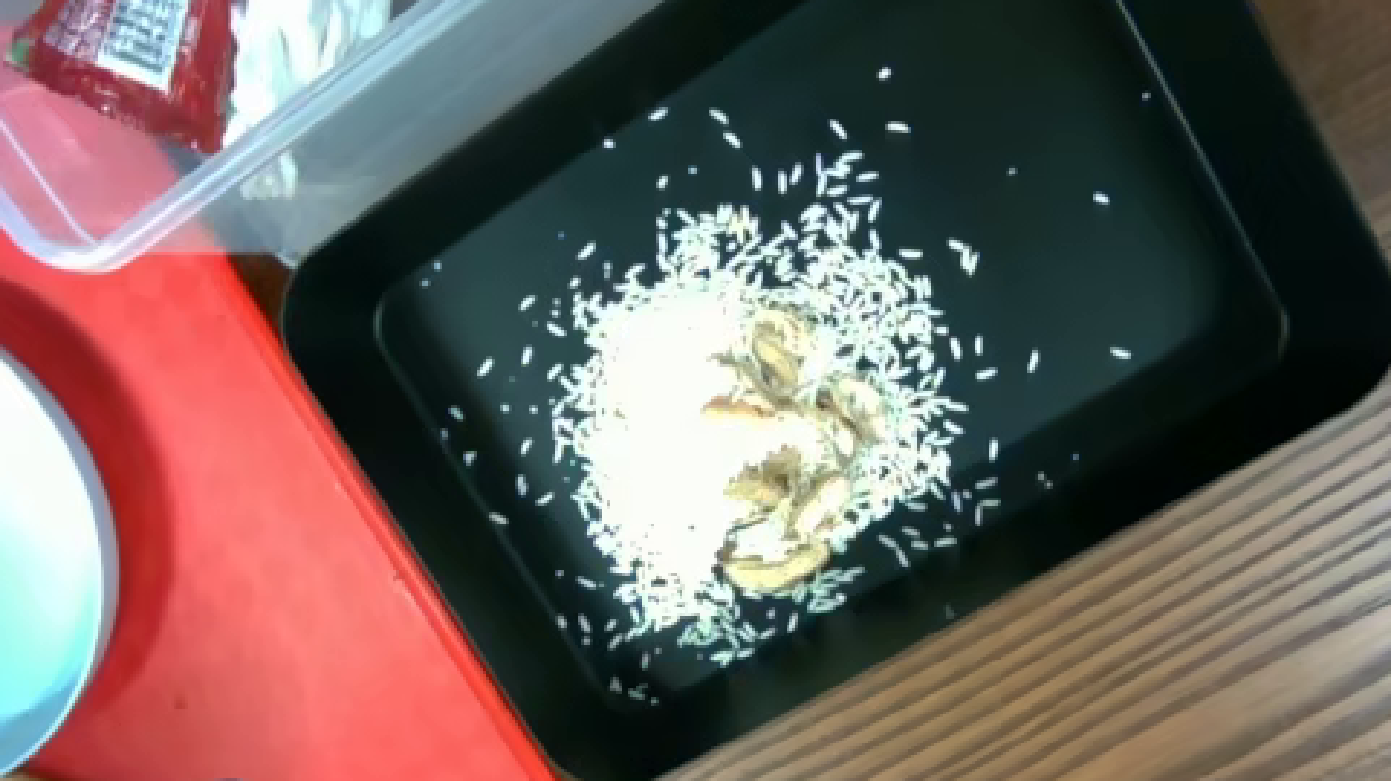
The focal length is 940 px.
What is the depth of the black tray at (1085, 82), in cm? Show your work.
Real size ~ 27.1 cm
Opposite edges: (404, 530), (1270, 58)
Size in the image = sqrt((1270 - 404)**2 + (530 - 58)**2) = 986 px
Distance = focal length * real size / size in the image = 940 * 27.1 / 986 = 25.8 cm
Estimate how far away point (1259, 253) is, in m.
0.272
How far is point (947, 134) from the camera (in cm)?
27.8
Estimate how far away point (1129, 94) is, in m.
0.270
